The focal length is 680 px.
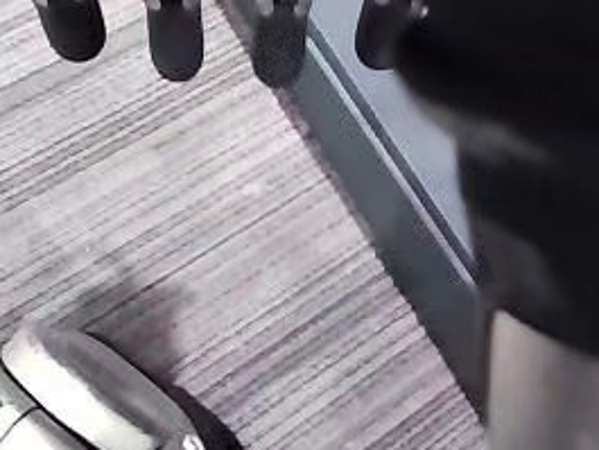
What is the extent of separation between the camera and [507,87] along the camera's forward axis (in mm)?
70

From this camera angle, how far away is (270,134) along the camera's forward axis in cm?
62.8

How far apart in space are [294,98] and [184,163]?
0.12 m

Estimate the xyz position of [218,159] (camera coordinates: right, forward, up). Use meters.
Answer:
(-0.074, 0.611, 0.059)

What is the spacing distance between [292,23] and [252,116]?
17.82 inches

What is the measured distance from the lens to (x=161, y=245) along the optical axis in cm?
58.3

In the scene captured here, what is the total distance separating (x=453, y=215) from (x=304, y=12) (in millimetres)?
335

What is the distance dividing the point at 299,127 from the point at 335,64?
14.0cm

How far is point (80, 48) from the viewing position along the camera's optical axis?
0.17 metres

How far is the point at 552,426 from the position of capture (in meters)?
0.10

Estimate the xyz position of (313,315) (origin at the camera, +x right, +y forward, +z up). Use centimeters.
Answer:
(1.1, 60.1, -7.9)

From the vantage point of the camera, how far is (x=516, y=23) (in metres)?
0.07

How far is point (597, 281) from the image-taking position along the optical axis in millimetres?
79

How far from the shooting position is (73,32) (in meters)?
0.16

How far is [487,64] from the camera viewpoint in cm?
7.0

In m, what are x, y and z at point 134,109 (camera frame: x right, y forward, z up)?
(-0.148, 0.602, 0.103)

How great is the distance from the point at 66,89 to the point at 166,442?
1.292ft

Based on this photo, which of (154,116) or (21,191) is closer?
(21,191)

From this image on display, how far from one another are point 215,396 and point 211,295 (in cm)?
8.5
